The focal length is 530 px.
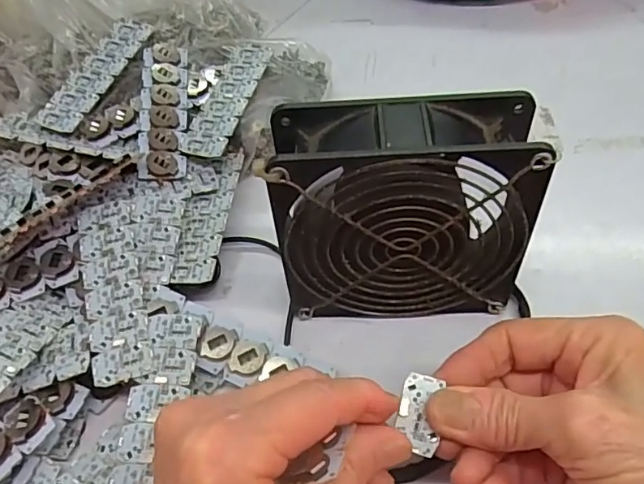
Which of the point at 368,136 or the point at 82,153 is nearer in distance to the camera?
the point at 368,136

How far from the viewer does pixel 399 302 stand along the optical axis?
0.287 m

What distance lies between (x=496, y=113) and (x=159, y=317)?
0.193 meters

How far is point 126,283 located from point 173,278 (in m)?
0.025

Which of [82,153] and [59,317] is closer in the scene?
[59,317]

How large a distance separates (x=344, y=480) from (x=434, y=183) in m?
0.119

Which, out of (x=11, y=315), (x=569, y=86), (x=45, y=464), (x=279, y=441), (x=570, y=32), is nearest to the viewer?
(x=279, y=441)

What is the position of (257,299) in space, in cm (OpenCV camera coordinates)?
(-3.8, 3.4, 31.6)

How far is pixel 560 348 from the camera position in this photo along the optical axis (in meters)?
0.208

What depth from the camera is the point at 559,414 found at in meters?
0.177

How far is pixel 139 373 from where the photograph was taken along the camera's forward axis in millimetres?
261

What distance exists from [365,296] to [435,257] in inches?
1.81

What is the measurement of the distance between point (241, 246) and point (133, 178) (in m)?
0.079

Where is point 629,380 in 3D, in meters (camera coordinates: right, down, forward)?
(0.107, 0.048, 0.185)

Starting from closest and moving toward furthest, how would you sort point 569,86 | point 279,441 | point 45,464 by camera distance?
point 279,441 → point 45,464 → point 569,86

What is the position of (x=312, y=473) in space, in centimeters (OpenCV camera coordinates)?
(-0.3, 7.3, 16.9)

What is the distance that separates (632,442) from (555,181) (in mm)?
229

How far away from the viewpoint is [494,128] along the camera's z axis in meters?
0.238

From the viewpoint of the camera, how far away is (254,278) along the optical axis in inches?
12.84

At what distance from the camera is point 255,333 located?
11.09 inches

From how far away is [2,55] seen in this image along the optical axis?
0.389 m

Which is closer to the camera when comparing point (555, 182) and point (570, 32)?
point (555, 182)

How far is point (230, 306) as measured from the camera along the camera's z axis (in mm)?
312
